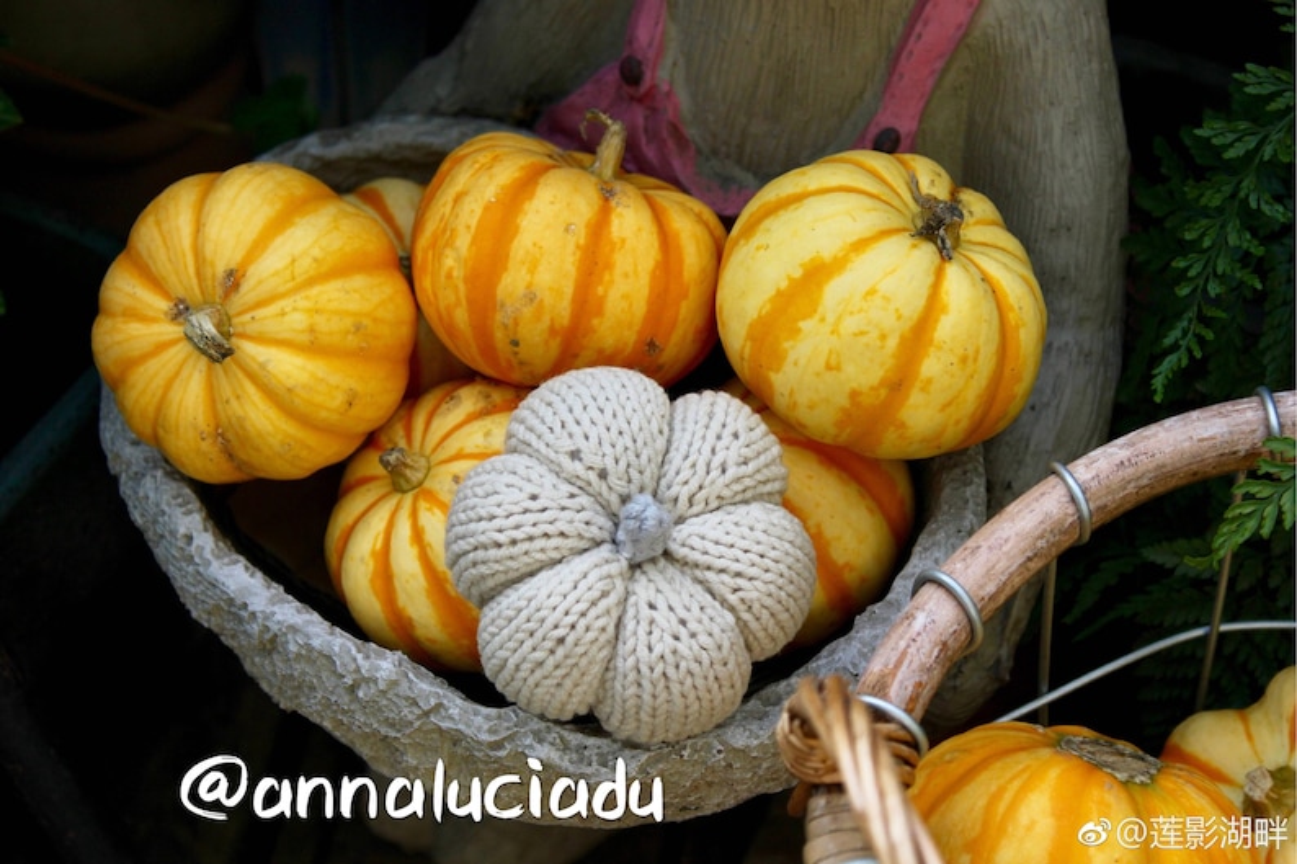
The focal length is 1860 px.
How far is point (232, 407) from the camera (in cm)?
53.1
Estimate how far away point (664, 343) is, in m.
0.55
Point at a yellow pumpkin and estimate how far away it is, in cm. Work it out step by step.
Pixel: (881, 307)
Edges: (734, 226), (1028, 389)
Span in pixels = √((1028 − 734)² + (389 − 226)²) = 336 px
True span ≈ 9.3 cm
Depth = focal length × true span ÷ span in pixels = 1860 × 9.3 ÷ 336 = 51.5 cm
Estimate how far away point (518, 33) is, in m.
0.65
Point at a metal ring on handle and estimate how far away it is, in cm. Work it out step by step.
Pixel: (959, 596)
Edges: (928, 569), (982, 636)
Span in pixels = √((982 − 928)² + (636 − 569)²) = 86 px
True span ≈ 2.1 cm
Depth = focal length × true span ÷ span in pixels = 1860 × 2.1 ÷ 86 = 45.4 cm
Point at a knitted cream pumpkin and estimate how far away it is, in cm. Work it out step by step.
Pixel: (629, 556)
Edges: (583, 369), (675, 739)
Span in pixels = √((675 − 583)² + (739 − 369)²) = 381 px
True span ≈ 9.9 cm
Depth = focal length × true span ÷ span in pixels = 1860 × 9.9 ÷ 381 = 48.3 cm
